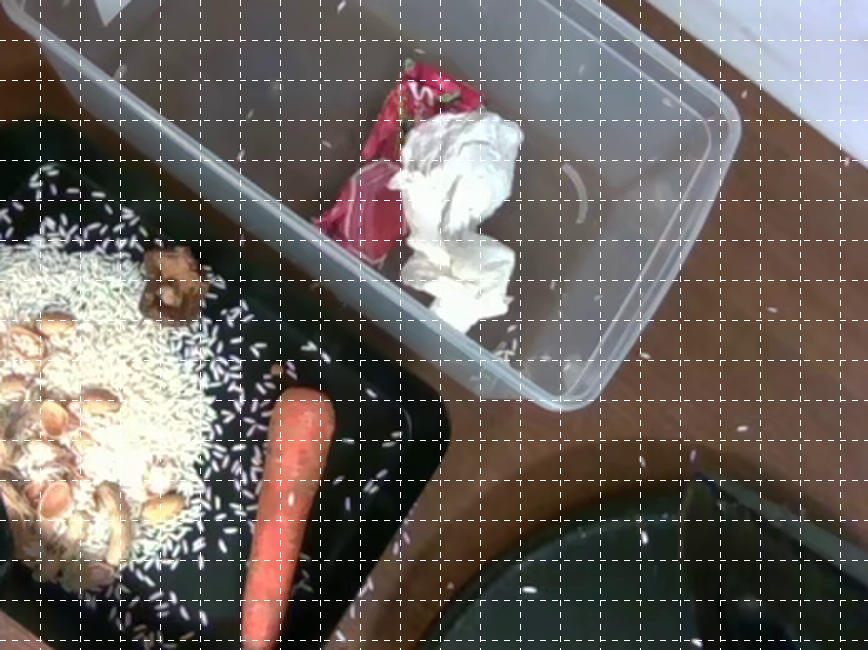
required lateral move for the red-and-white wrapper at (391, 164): Right.
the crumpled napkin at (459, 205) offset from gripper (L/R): Right by 61 mm.
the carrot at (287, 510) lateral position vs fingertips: Left by 30 mm.
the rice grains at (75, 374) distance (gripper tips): 288 mm.
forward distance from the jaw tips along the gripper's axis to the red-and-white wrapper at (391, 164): 307 mm.
